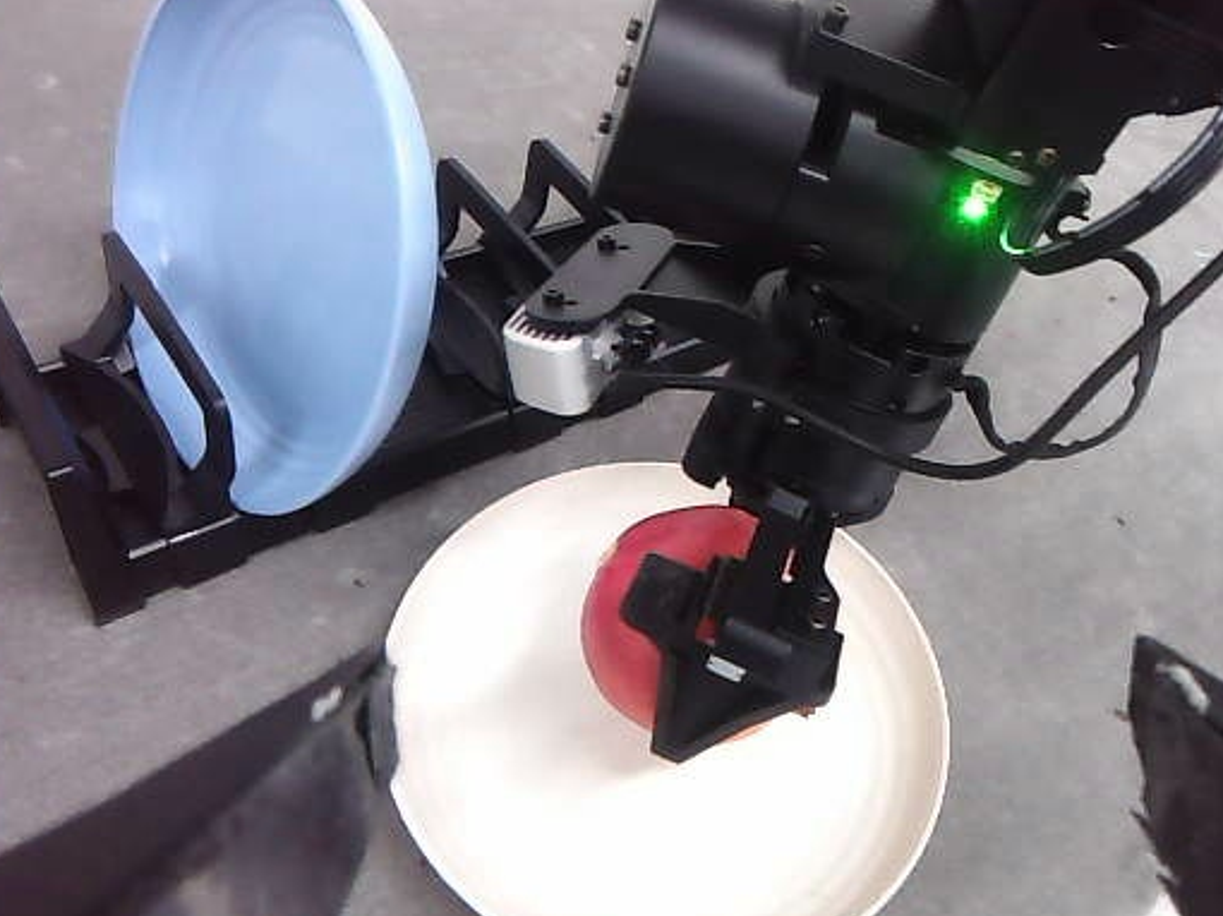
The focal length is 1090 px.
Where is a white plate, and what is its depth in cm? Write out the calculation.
Position in the image: (720, 869)
Edge pixels: (393, 624), (927, 839)
Apparent span = sqrt((927 - 393)^2 + (839 - 624)^2) = 576 px
True span: about 19.8 cm
Depth = focal length * true span / apparent span = 1090 * 19.8 / 576 = 37.5 cm
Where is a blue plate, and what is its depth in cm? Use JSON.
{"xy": [272, 157], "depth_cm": 41.5}
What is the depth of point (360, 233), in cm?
37.4
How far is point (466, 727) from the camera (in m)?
0.378
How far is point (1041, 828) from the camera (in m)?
0.412
